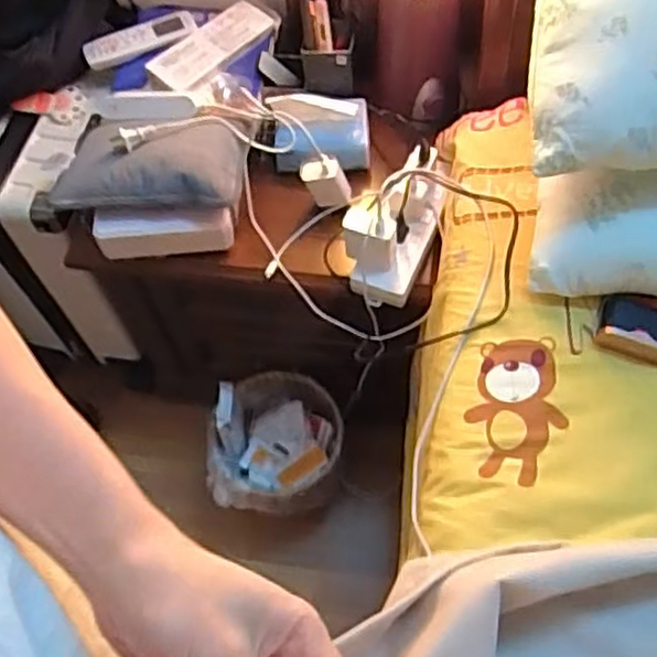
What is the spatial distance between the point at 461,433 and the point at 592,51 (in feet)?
1.236

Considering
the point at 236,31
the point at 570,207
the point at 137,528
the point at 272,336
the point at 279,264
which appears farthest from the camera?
the point at 272,336

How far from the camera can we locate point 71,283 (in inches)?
43.92

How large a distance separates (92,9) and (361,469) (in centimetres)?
83.4

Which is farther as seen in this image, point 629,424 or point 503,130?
point 503,130

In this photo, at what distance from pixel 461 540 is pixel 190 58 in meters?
0.744

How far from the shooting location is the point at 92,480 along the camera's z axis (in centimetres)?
34.7

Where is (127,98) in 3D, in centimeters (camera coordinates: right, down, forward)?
(-25.9, -29.6, 99.8)

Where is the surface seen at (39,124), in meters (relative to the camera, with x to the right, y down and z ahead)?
(-0.405, -0.286, 1.091)

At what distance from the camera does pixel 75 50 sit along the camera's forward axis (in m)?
1.094

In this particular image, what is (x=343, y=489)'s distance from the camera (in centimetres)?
124.4

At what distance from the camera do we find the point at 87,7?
108.6 centimetres

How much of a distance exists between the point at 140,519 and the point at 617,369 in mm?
571

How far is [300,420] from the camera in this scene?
1.227 metres

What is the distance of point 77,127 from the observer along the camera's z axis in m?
1.100

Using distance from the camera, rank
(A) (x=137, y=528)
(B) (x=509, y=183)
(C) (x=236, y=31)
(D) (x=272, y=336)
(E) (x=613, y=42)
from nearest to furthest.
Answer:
(A) (x=137, y=528)
(E) (x=613, y=42)
(B) (x=509, y=183)
(C) (x=236, y=31)
(D) (x=272, y=336)

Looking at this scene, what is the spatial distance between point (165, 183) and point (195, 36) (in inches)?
11.24

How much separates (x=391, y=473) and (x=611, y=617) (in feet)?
2.312

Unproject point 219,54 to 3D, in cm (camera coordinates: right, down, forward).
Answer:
(-15.0, -37.9, 106.6)

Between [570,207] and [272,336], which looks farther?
[272,336]

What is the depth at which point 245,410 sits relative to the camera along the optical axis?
1.275 m

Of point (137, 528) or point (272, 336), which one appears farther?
point (272, 336)

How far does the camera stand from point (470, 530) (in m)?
0.694
